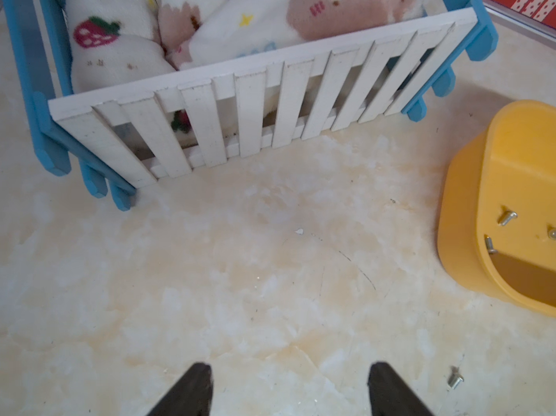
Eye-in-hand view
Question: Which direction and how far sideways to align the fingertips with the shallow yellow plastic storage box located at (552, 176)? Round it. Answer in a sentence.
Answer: Relative to the jaws, the side-to-side position of the shallow yellow plastic storage box located at (552, 176) is 29 centimeters to the right.

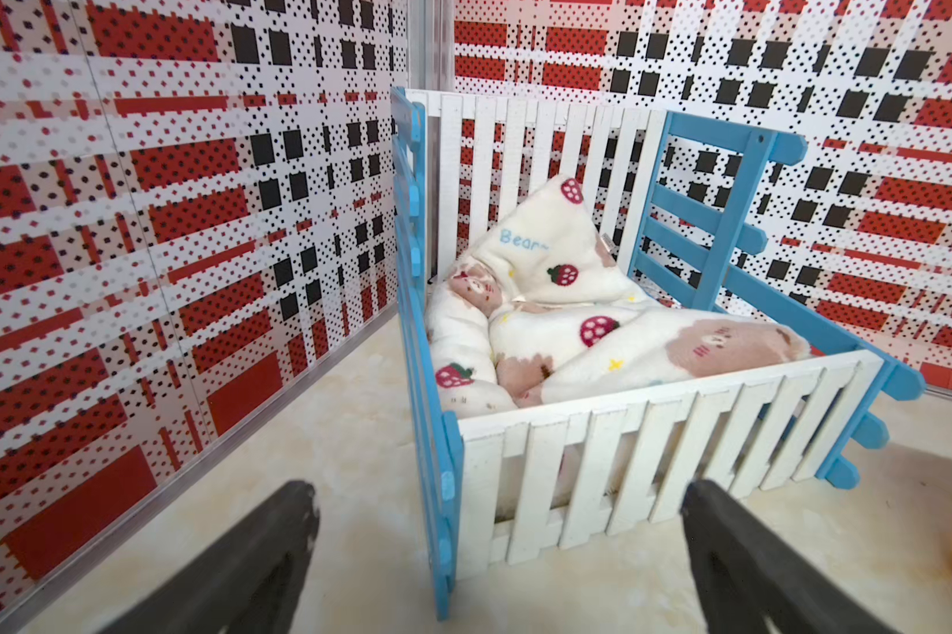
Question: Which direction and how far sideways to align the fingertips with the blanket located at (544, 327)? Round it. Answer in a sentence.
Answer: Relative to the jaws, the side-to-side position of the blanket located at (544, 327) is 4 centimeters to the right.

